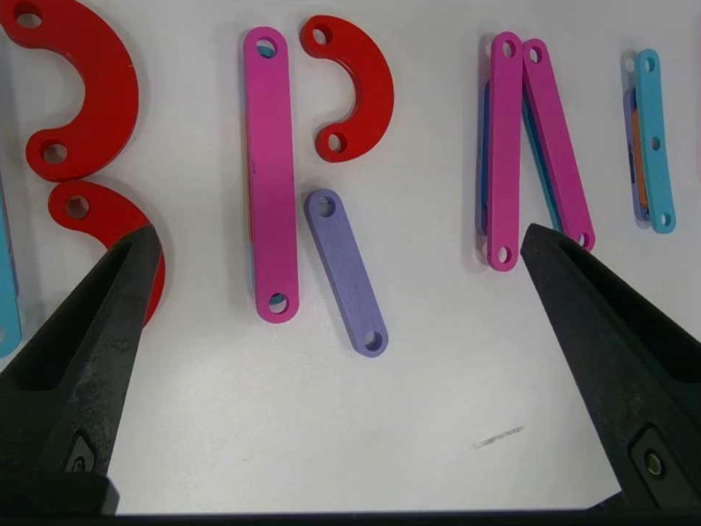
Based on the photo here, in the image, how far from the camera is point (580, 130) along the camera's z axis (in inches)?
12.18

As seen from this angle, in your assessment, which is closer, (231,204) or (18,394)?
(18,394)

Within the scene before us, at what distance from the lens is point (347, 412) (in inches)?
9.50

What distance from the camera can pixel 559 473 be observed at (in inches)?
12.27

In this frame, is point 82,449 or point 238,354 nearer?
point 82,449

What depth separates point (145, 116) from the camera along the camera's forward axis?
0.192m

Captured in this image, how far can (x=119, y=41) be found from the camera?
179 mm

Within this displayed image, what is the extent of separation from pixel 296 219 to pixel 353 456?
0.411 ft

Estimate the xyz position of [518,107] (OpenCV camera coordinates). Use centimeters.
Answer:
(9.2, -8.6, 27.0)

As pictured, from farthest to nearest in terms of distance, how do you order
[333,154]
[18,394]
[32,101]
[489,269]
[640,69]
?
[640,69] > [489,269] > [333,154] > [32,101] > [18,394]

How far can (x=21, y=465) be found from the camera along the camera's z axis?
0.058 m

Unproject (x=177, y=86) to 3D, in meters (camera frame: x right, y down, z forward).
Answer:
(-0.075, -0.077, 0.197)

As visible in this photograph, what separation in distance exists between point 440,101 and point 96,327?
0.226 metres

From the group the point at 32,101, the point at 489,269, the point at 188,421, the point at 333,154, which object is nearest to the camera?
the point at 32,101

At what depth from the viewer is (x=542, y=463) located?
0.305 meters

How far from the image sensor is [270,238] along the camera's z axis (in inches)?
8.21

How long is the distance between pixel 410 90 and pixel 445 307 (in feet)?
0.387

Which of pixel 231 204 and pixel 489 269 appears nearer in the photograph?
pixel 231 204

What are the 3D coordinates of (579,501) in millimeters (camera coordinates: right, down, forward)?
(148, 155, 321)

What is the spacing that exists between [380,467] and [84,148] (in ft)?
0.684

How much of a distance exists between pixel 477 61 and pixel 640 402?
0.234 meters

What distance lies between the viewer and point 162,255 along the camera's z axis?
7.55 inches

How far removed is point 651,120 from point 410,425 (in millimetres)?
252
